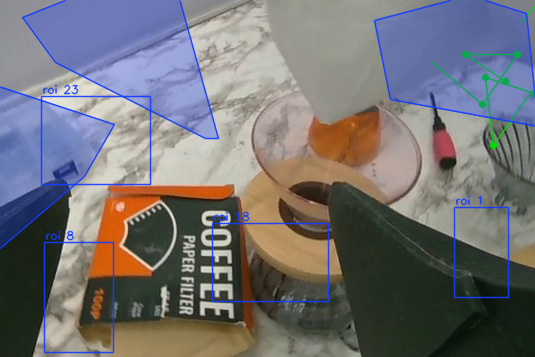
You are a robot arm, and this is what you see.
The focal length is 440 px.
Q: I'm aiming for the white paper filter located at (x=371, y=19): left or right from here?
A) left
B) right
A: B
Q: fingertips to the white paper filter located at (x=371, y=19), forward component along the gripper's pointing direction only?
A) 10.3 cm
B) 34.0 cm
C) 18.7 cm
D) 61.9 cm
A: A
